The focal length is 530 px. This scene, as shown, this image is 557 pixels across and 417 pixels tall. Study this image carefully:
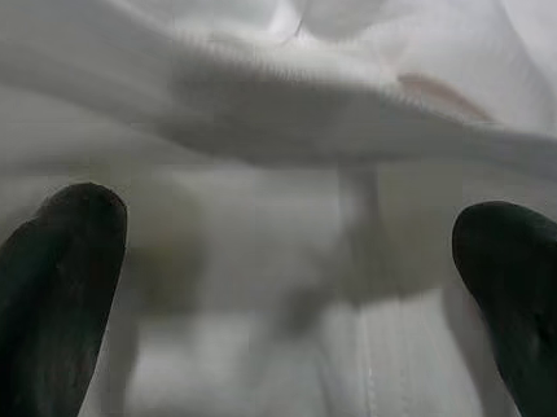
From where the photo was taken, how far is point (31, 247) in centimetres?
7.0

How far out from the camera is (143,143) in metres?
0.097

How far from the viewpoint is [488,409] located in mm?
102

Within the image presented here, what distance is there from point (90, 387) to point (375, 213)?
6.5 centimetres

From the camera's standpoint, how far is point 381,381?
0.347ft

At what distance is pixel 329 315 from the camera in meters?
0.108

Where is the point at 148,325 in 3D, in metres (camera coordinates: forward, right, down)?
(0.104, -0.026, 0.023)

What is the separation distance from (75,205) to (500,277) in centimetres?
6.9

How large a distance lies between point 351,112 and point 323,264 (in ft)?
0.105

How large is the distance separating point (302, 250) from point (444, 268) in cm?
2.9

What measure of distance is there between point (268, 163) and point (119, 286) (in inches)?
1.50

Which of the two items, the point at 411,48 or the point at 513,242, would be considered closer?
the point at 513,242

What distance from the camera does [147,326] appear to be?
0.104 m

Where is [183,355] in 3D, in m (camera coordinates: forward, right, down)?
(0.104, -0.019, 0.029)

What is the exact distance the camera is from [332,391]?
106mm

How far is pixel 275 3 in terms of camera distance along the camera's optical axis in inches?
4.42

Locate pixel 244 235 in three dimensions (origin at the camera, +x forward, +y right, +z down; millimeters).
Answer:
(108, -7, 5)

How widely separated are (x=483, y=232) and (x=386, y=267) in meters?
0.024

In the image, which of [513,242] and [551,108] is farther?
[551,108]

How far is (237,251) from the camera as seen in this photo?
108 millimetres
